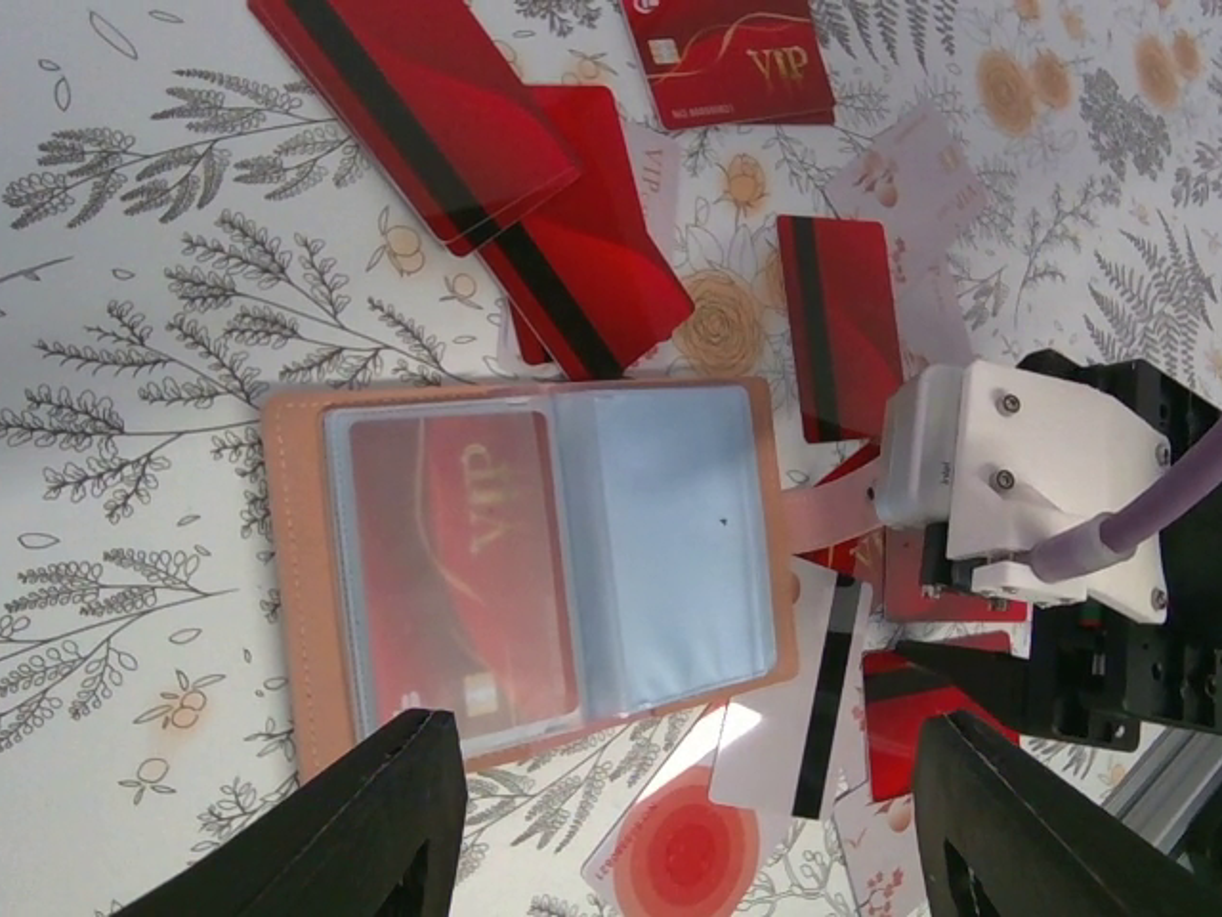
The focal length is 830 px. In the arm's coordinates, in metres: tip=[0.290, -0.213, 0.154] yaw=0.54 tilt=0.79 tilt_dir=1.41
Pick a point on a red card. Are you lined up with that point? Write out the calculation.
Red card: at (732, 65)
Where the gripper would land if it went straight down: (404, 657)
Error right in the picture ≈ 0.111 m
Error up in the picture ≈ 0.202 m
Picture right, in the arm's axes = (cos(yaw), sin(yaw)) = (cos(0.54), sin(0.54)) = (0.858, 0.514)
Picture up, in the arm's axes = (-sin(yaw), cos(yaw)) = (-0.514, 0.858)
Move = error right · picture right + error up · picture up = 0.111 · (0.858, 0.514) + 0.202 · (-0.514, 0.858) = (-0.009, 0.230) m
Goal = tip + move = (0.290, -0.213) + (-0.009, 0.230) = (0.281, 0.017) m
Length of the move = √((-0.009)² + 0.230²) = 0.230 m
Lined up (within 0.02 m)? 0.230 ≥ 0.02, so no
